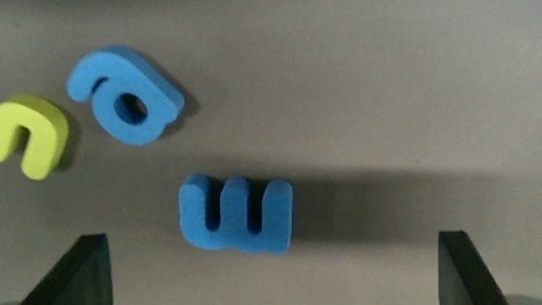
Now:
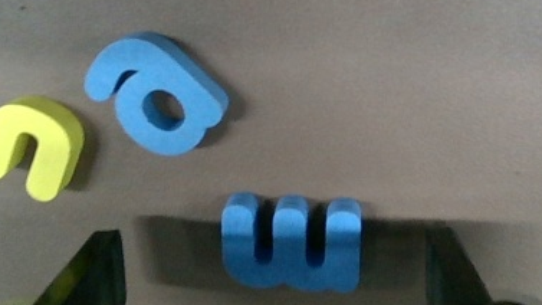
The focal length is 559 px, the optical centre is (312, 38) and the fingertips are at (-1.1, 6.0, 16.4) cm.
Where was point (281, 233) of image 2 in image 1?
[227, 207]
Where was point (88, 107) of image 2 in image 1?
[71, 104]
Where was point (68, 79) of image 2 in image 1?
[55, 74]
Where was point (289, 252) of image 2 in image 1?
[234, 222]
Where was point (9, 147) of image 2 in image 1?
[7, 137]
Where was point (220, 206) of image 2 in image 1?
[178, 183]
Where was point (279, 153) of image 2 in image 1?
[226, 142]
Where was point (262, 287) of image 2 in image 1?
[212, 249]
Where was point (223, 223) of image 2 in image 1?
[180, 198]
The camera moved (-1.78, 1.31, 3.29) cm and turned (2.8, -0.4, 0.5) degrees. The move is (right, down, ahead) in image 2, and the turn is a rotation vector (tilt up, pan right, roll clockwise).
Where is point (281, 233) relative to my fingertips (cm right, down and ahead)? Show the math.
Same point in image 1: (227, 207)
Lens distortion: small
Without the rotation = (227, 207) rotated by (-2.8, 0.4, -0.5) degrees = (231, 238)
Disparity in x = 231 - 281 = -50 px
Pixels from centre = 231 - 312 = -81 px
Depth = (focal length · move right - pixels from centre · move ahead) / disparity = (559 · (-1.78) - (-81) · 3.29) / (-50) = (-995.02 - (-266.49)) / (-50) = -728.53 / (-50) = 14.6 cm
Right of the camera = (x - centre x) · depth / focal length = (281 - 312) · 14.6 / 559 = -0.8 cm
Down from the camera = (y - centre y) · depth / focal length = (233 - 38) · 14.6 / 559 = 5.1 cm
From the fingertips = (right, down, depth) - fingertips = (-0.8, 5.1, 14.6) - (-1.1, 6.0, 16.4) = (0.3, -0.9, -1.8) cm
Between the fingers? maybe
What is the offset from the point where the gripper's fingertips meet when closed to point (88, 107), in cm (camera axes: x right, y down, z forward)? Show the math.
Same point in image 1: (71, 104)
Lens distortion: small
Without the rotation = (71, 104) rotated by (-2.8, 0.4, -0.5) degrees = (75, 134)
Disparity in y = 134 - 107 = 27 px
Pixels from centre = 134 - 38 = 96 px
Depth = (focal length · move down - pixels from centre · move ahead) / disparity = (559 · 1.31 - 96 · 3.29) / 27 = (732.29 - 315.84) / 27 = 416.45 / 27 = 15.4 cm
Right of the camera = (x - centre x) · depth / focal length = (88 - 312) · 15.4 / 559 = -6.2 cm
Down from the camera = (y - centre y) · depth / focal length = (107 - 38) · 15.4 / 559 = 1.9 cm
From the fingertips = (right, down, depth) - fingertips = (-6.2, 1.9, 15.4) - (-1.1, 6.0, 16.4) = (-5.1, -4.1, -1.0) cm
Between the fingers? no
